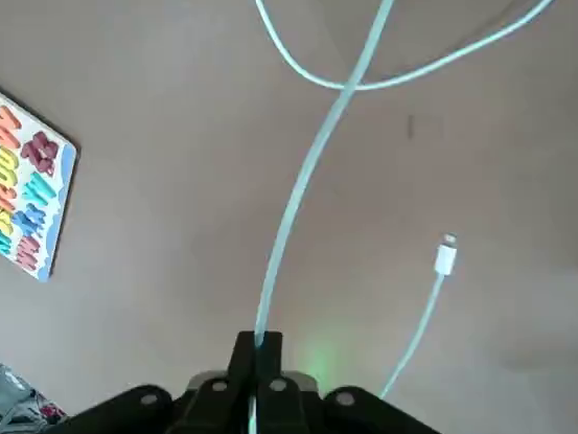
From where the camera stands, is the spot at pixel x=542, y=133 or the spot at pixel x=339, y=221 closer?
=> the spot at pixel x=542, y=133
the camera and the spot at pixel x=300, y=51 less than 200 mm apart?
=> no
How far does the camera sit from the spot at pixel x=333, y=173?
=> 353 mm
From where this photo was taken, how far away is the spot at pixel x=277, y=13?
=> 292 mm
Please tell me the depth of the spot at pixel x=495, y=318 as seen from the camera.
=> 391 mm
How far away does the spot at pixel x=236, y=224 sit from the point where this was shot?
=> 425 mm
